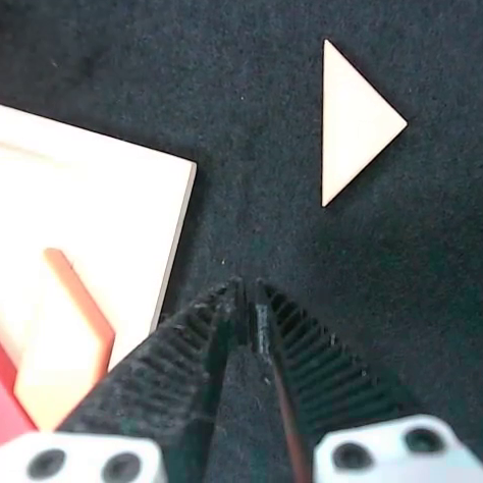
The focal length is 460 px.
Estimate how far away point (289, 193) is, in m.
0.147
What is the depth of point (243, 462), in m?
0.159
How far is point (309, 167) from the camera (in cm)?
14.6
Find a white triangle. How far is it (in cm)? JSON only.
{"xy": [356, 121], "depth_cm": 13.7}
